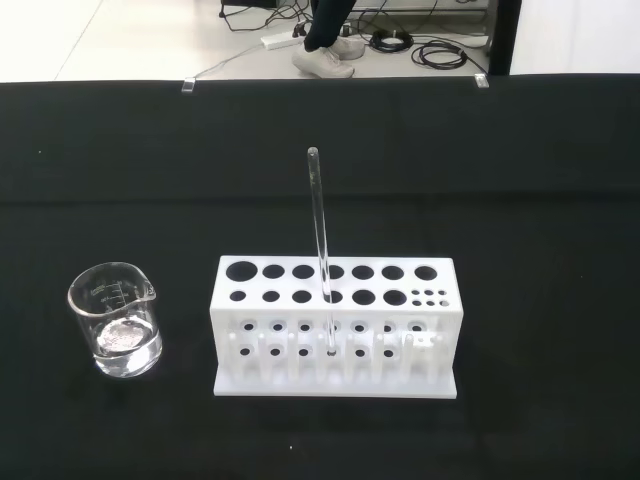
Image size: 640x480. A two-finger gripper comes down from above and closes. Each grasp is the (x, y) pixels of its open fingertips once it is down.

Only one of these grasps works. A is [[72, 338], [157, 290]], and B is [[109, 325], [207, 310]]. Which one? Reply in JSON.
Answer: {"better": "A", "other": "slips"}

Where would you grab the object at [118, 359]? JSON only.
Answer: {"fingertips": [[65, 326], [163, 293]]}

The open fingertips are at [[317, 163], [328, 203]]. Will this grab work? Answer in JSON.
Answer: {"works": true}

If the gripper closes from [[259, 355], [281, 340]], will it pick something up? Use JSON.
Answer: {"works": false, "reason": "finger_hits_object"}

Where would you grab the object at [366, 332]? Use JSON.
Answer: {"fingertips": [[300, 175], [334, 181]]}

